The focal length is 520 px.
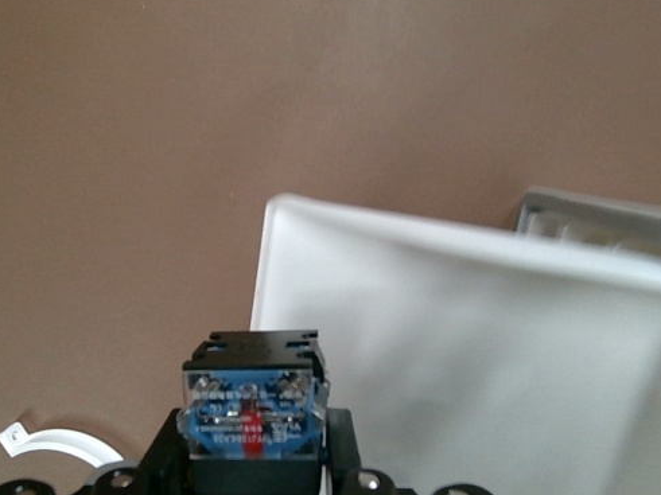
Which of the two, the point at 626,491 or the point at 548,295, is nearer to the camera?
the point at 548,295

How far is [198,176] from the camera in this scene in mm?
438

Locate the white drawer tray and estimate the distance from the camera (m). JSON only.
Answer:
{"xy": [469, 355], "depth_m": 0.247}

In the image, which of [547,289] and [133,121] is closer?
[547,289]

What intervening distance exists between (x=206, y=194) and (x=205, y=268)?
0.065 m

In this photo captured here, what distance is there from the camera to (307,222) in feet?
0.793

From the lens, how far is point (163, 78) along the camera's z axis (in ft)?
1.390

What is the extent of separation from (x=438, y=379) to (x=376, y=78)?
0.829ft

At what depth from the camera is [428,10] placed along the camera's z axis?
0.399 meters

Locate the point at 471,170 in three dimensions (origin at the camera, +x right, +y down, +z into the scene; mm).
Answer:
(111, -61, 420)

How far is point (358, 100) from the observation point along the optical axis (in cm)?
41.6

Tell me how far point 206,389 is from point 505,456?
0.591ft

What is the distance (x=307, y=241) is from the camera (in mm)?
244

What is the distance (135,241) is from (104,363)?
4.97 inches

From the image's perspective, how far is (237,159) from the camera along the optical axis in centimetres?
43.2

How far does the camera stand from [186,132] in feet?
1.415

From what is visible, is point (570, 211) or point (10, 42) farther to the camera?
point (10, 42)

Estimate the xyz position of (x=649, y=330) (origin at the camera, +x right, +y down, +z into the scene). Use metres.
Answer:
(0.138, 0.036, 0.234)
